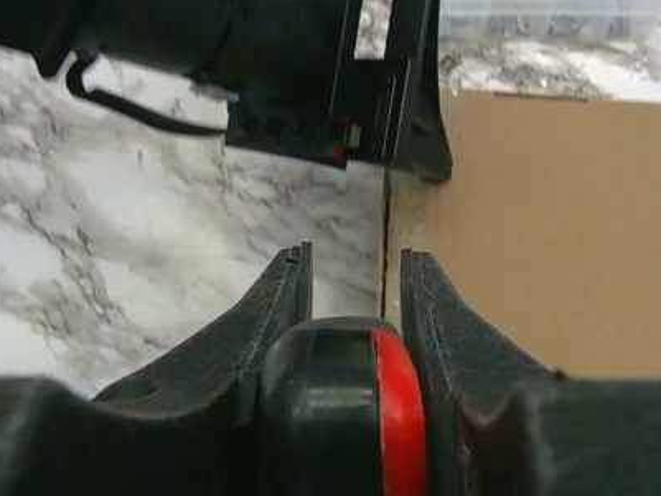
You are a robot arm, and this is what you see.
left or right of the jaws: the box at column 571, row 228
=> That's right.
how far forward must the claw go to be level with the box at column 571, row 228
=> 12.6 centimetres along the approach axis.
